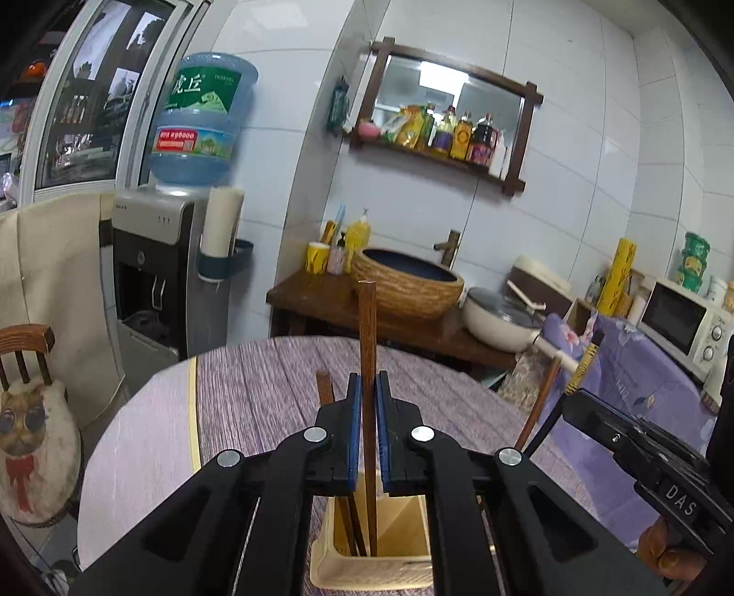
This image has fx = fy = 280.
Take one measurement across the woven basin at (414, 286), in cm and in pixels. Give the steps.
True size ≈ 33.6 cm
Opposite edges: (351, 270), (457, 299)
Apparent size = √((457 − 351)² + (299 − 270)²) = 110 px
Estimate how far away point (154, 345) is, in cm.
63.5
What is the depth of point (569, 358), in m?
0.633
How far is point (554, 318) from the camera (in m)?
0.798
